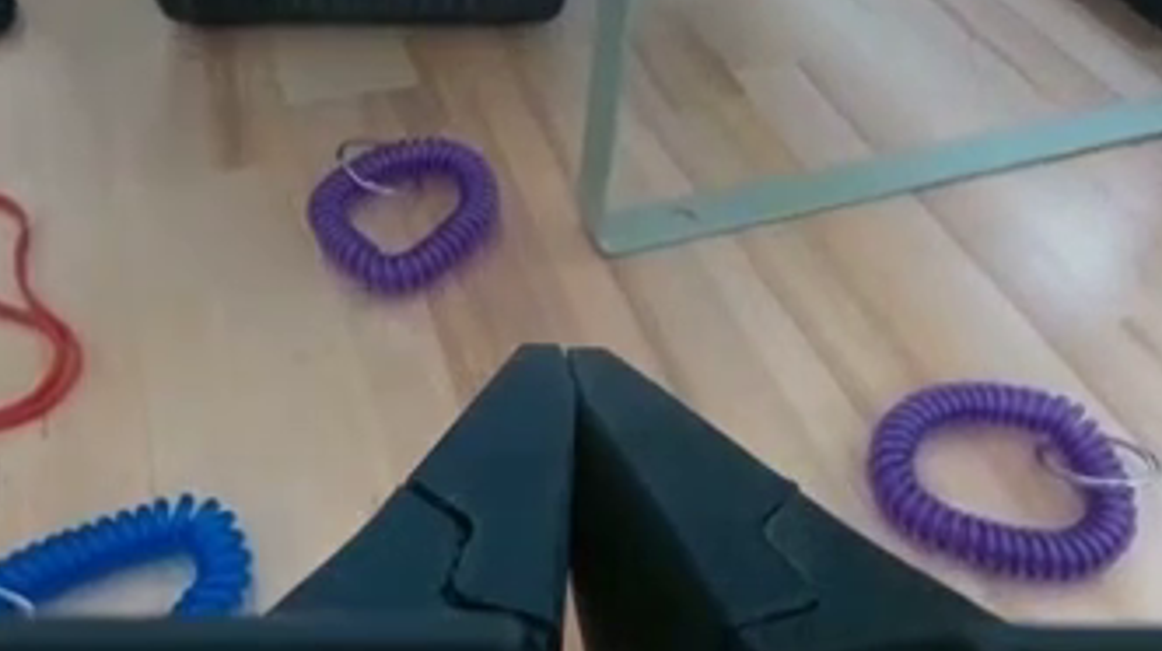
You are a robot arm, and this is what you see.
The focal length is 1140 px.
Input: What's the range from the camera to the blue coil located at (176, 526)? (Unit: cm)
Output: Roughly 22.6 cm.
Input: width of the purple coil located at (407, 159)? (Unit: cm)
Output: About 5.0 cm.
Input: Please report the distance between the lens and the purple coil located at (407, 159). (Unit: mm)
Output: Roughly 316 mm from the viewpoint.
